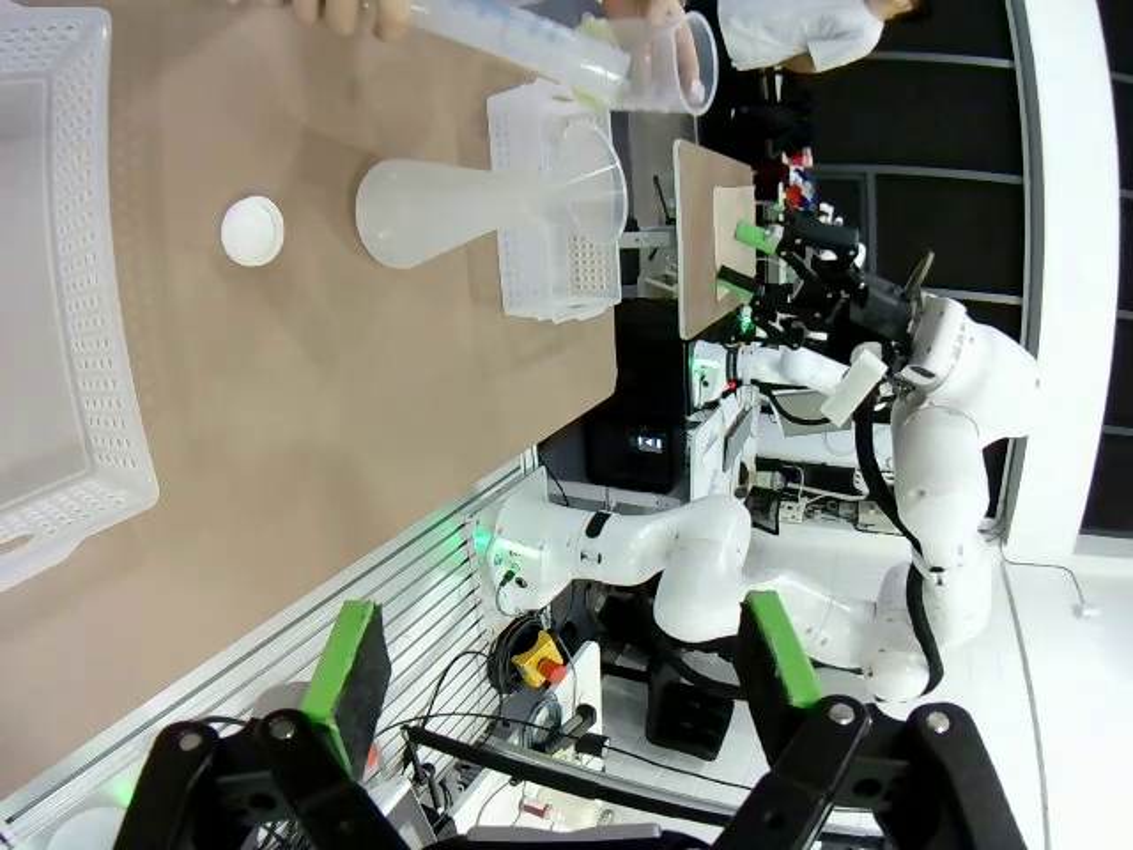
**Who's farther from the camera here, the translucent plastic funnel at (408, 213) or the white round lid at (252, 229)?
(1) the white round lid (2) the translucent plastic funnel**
(2) the translucent plastic funnel

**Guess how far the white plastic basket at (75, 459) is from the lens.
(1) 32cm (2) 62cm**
(1) 32cm

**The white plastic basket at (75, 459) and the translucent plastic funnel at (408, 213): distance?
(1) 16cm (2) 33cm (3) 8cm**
(2) 33cm

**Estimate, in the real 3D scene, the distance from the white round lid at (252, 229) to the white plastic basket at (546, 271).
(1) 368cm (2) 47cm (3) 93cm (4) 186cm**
(2) 47cm

